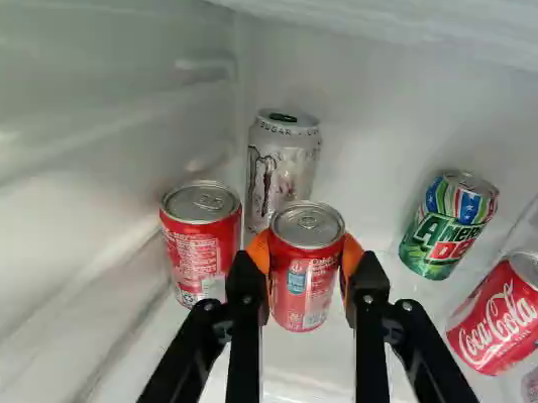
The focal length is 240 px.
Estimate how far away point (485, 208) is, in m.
0.23
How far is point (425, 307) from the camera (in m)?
0.27
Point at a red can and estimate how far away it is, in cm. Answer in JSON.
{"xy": [306, 274], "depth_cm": 12.8}
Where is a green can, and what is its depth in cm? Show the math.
Position in the image: (449, 222)
Edges: (413, 270), (477, 176)
Size in the image = sqrt((477 - 413)^2 + (270 - 176)^2) = 114 px
Actual size: about 12.5 cm
Depth = focal length * actual size / size in the image = 240 * 12.5 / 114 = 26.3 cm
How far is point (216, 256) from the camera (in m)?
0.18
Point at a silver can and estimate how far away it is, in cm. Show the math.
Position in the image: (283, 167)
Edges: (247, 170), (314, 174)
Size in the image = sqrt((314 - 247)^2 + (174 - 170)^2) = 67 px
Actual size: about 5.9 cm
Depth = focal length * actual size / size in the image = 240 * 5.9 / 67 = 21.1 cm
